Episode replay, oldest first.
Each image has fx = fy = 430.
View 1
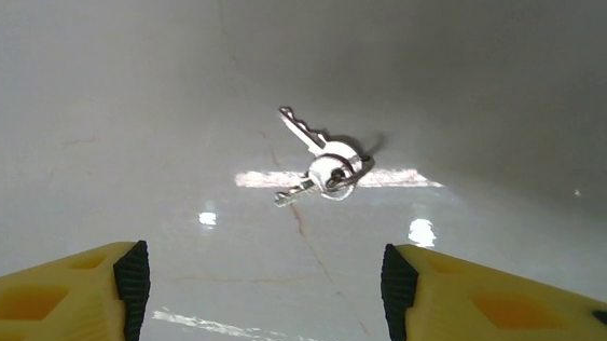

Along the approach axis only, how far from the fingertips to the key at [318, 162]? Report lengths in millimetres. 38
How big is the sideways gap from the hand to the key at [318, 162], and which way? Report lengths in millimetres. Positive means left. -16
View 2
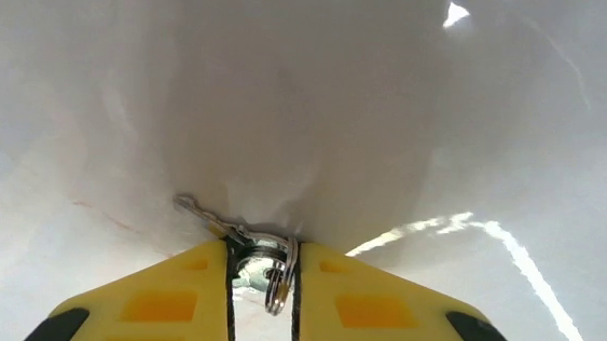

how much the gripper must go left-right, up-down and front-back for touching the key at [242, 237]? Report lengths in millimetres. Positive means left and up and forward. (5, 8, 0)
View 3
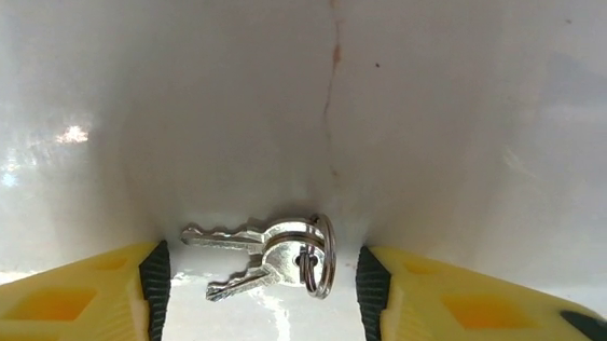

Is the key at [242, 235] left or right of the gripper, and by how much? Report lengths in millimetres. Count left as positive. 5
